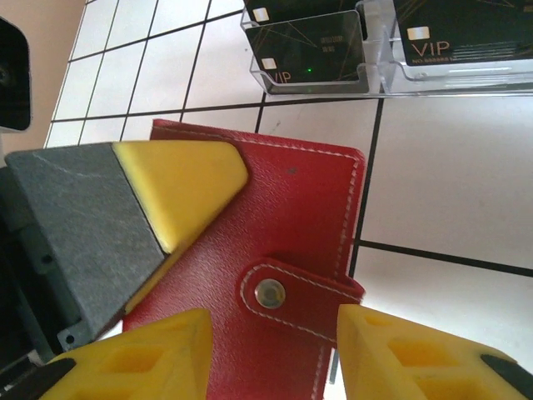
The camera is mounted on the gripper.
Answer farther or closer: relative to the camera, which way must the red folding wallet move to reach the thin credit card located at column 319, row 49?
farther
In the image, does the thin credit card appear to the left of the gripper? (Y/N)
N
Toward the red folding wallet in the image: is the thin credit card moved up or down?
down
